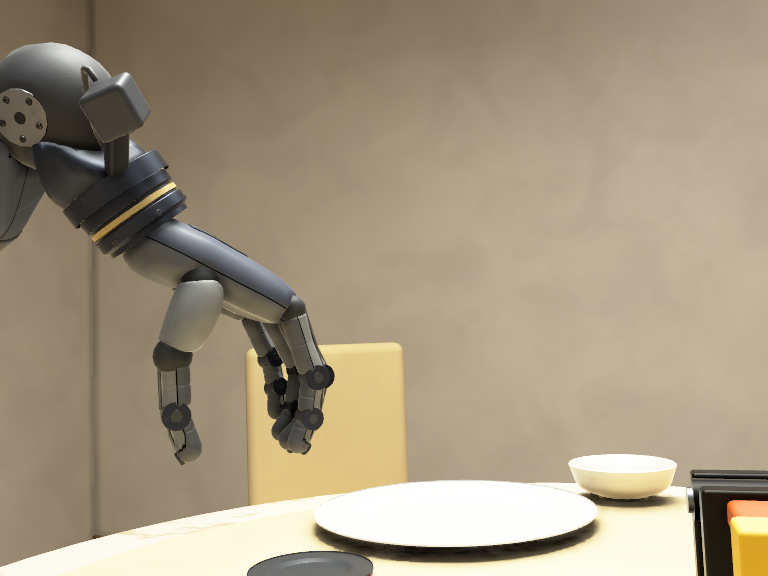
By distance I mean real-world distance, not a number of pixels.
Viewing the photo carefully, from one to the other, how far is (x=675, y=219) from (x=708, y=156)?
0.927ft

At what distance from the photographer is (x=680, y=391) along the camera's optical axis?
116.60 inches

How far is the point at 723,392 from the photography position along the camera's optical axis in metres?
2.915

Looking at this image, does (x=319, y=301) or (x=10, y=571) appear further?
(x=319, y=301)

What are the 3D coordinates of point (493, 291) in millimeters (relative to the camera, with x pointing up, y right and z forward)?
(-15, 476, 3205)

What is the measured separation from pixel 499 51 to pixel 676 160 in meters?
0.897

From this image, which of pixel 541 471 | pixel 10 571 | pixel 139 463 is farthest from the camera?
pixel 139 463

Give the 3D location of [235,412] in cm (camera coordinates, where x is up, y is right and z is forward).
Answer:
(-59.7, -71.2, 353.5)

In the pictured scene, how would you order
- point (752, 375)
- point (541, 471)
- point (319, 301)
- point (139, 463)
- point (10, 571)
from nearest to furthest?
point (10, 571), point (752, 375), point (541, 471), point (319, 301), point (139, 463)

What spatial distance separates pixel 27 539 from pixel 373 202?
2.171 metres

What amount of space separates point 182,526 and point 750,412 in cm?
255.5

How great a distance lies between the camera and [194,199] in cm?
366.8

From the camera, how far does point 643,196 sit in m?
3.046

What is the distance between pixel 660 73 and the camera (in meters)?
3.054

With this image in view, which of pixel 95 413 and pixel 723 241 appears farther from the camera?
pixel 95 413

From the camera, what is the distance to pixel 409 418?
10.769 ft

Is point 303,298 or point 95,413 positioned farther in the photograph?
point 95,413

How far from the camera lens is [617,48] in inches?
122.46

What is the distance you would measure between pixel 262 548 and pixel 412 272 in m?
2.546

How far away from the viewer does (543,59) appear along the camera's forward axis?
3.199m

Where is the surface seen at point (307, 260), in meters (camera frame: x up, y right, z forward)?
(0.129, -0.360, 3.470)

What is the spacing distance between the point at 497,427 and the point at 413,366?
45.2 cm

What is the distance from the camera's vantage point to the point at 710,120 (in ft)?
9.800
